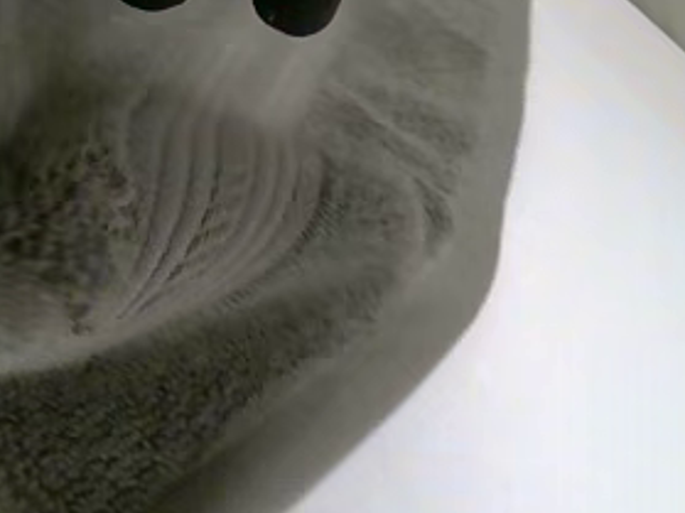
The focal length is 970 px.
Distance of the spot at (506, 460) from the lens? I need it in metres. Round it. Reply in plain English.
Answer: From the viewpoint of this photo, the spot at (506, 460) is 0.40 metres away.
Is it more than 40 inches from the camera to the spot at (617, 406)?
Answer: no
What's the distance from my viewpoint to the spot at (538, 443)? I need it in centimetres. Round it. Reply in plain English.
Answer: The z-distance from the camera to the spot at (538, 443) is 41 centimetres.
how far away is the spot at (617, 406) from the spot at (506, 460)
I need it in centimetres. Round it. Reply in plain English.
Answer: The vector from the spot at (506, 460) to the spot at (617, 406) has a length of 7 centimetres.
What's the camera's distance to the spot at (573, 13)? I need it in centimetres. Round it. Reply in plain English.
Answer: The range from the camera to the spot at (573, 13) is 59 centimetres.
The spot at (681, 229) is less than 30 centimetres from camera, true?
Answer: no
